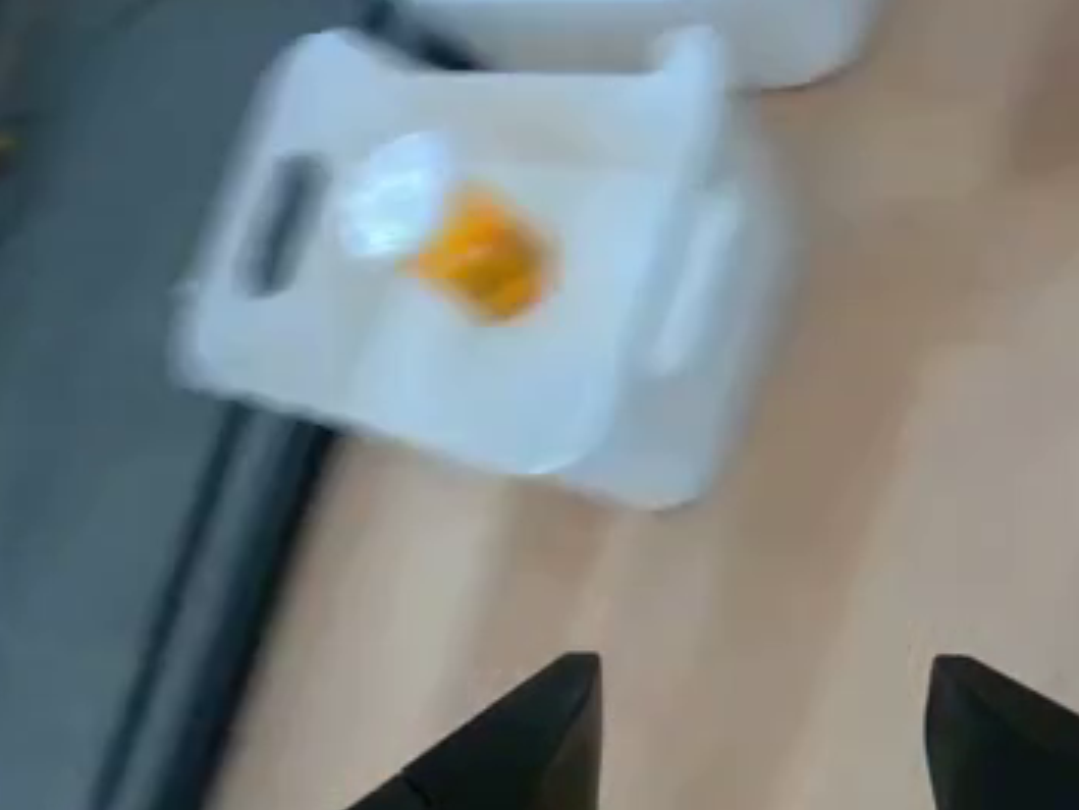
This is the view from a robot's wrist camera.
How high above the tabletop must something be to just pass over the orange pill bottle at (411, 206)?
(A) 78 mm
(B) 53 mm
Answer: A
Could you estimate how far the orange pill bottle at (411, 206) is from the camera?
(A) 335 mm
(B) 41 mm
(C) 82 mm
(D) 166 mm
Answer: A
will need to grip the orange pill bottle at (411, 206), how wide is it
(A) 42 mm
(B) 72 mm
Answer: A
